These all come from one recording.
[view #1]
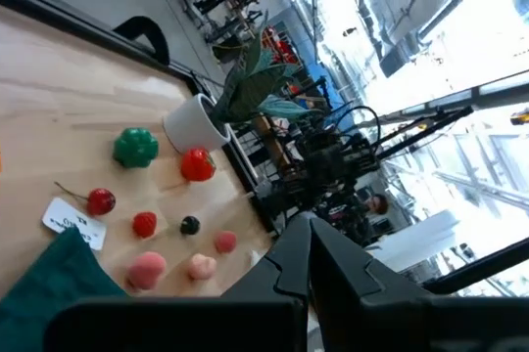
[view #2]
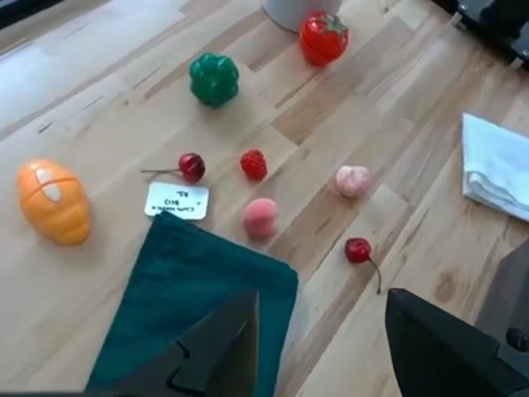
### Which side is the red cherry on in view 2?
right

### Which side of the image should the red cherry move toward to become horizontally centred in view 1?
right

